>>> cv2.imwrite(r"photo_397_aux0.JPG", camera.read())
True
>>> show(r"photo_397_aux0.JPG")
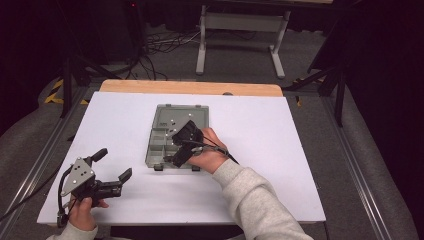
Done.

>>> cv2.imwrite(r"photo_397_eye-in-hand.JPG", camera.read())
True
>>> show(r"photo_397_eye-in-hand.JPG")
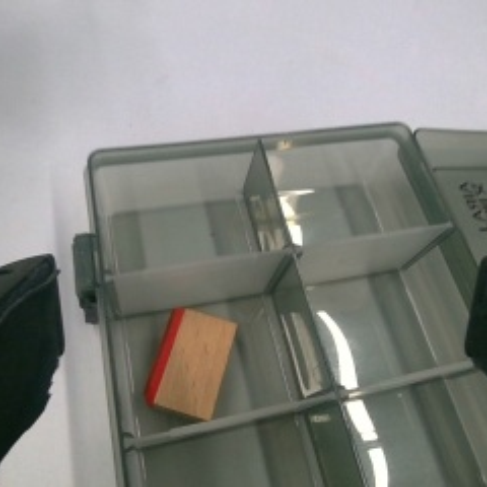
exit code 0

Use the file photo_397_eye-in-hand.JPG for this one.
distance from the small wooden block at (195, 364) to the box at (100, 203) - 6.4 cm
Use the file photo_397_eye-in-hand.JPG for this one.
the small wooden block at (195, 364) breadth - 2.4 cm
